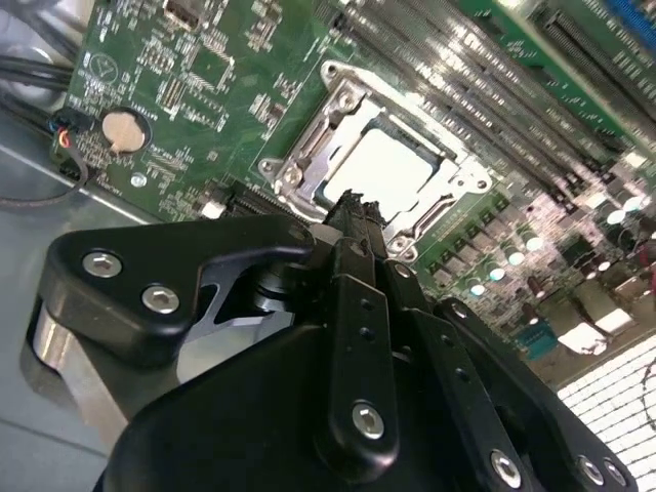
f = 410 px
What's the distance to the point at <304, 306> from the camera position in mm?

approx. 112 millimetres

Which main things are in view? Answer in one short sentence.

A black robotic gripper, a green circuit board with a processor socket, long memory slots, a round coin battery and some dark cables are in view.

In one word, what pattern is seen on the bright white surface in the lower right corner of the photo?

Grid

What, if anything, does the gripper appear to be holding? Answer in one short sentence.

It doesn't visibly hold anything, and its fingertips are close together in front of the processor socket.

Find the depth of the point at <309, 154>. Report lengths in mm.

approx. 195 millimetres

